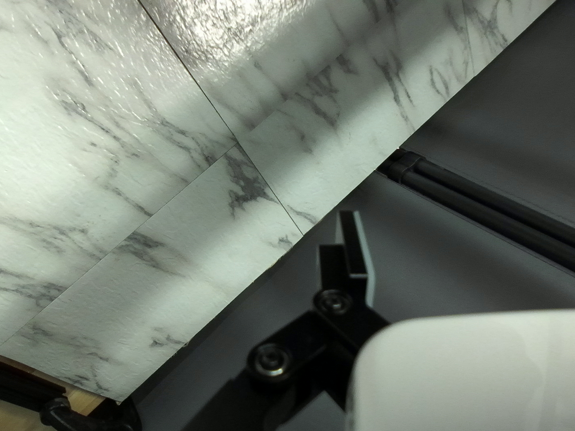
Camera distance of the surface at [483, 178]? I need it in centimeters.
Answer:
53.8
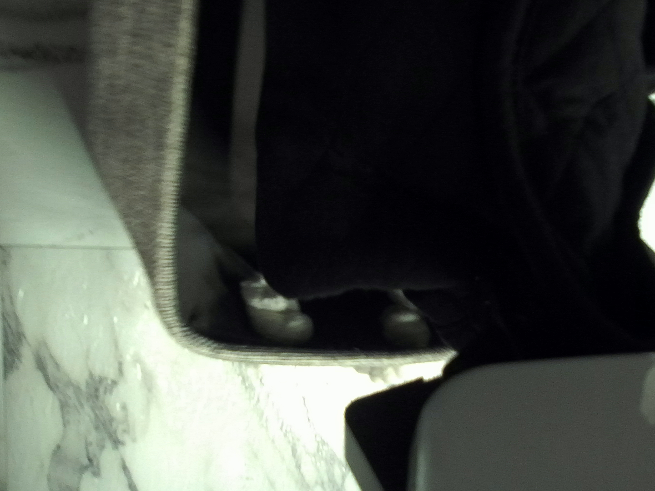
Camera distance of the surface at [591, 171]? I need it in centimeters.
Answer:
11.5
